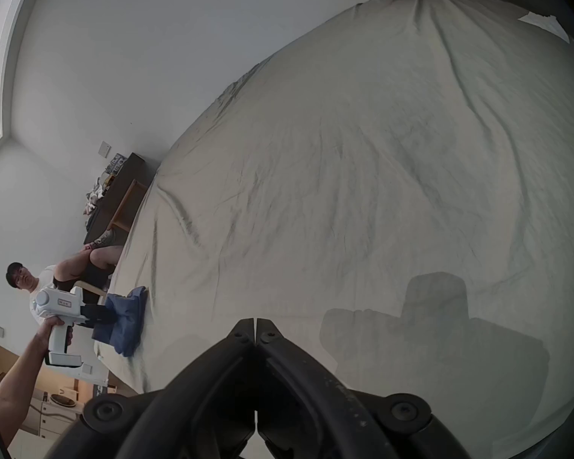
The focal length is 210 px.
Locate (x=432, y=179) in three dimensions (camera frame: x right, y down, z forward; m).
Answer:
(0.145, -0.048, 0.180)

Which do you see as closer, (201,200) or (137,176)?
(201,200)

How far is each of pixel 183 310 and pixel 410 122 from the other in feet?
1.439

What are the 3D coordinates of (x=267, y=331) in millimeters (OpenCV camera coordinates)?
(-8, 46, 90)

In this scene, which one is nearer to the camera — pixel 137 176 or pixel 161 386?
pixel 161 386

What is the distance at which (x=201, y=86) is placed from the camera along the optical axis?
108.8 centimetres

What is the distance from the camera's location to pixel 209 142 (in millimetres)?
708

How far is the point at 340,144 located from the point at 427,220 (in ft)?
0.541

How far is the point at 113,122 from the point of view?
1153 mm

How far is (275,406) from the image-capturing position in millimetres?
73

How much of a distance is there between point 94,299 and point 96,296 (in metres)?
0.026

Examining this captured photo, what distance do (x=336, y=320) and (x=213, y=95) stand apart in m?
1.454

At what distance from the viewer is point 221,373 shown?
61mm

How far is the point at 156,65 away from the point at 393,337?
1.609 m

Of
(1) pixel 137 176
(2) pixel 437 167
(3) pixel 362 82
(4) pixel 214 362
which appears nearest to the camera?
(4) pixel 214 362

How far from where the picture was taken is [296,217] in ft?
0.878

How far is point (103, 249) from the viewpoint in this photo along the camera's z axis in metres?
1.162

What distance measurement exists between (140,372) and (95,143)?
1.963 meters

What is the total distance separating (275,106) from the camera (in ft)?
1.625

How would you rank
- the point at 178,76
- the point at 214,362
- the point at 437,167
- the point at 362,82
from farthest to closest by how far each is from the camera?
the point at 178,76
the point at 362,82
the point at 437,167
the point at 214,362

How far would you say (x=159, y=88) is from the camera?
1.042 m

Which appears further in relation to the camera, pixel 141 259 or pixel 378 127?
pixel 141 259

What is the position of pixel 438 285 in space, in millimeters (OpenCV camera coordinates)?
(121, 43, 140)
